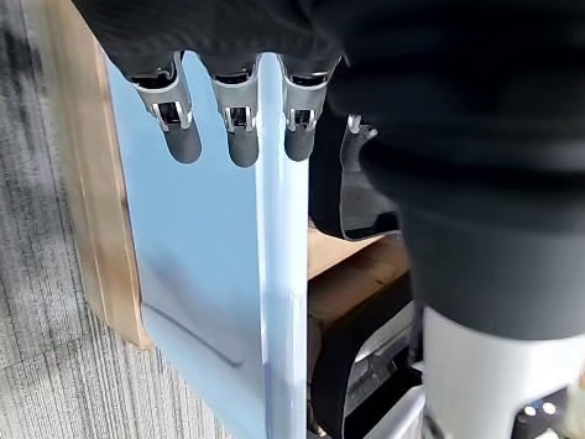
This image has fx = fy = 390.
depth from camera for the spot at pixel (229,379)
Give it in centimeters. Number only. 36.9
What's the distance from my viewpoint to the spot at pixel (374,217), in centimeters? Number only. 44.5
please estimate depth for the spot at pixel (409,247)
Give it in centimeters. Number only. 7.1
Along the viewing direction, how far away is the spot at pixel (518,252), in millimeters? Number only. 55
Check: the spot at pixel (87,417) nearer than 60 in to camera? Yes.
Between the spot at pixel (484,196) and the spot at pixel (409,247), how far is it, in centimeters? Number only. 1.9
